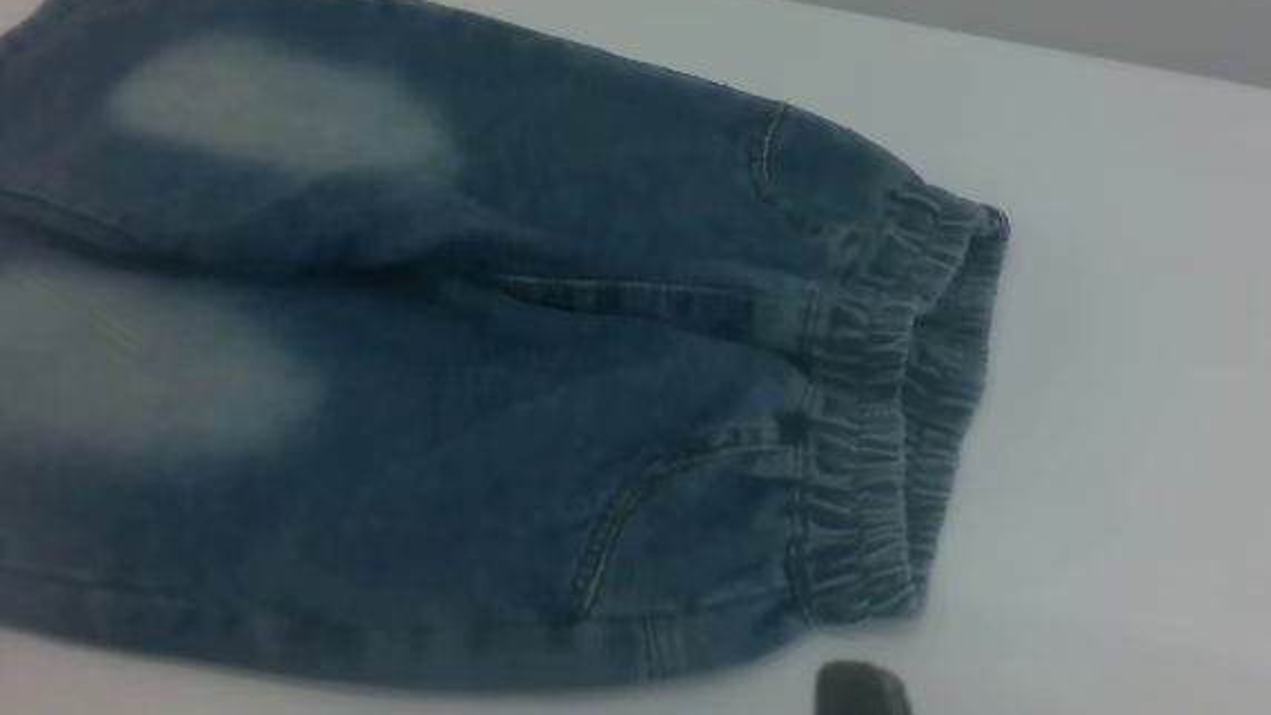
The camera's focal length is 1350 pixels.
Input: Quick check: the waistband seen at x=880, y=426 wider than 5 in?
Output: No
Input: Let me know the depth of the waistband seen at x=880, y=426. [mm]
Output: 525 mm
